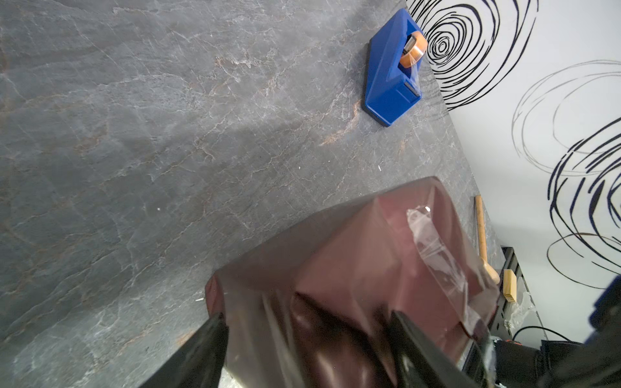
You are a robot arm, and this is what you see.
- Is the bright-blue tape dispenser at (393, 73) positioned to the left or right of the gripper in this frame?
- Right
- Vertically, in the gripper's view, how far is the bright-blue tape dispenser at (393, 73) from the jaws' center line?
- Up: 94 mm
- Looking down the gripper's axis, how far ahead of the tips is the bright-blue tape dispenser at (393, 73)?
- Roughly 285 mm
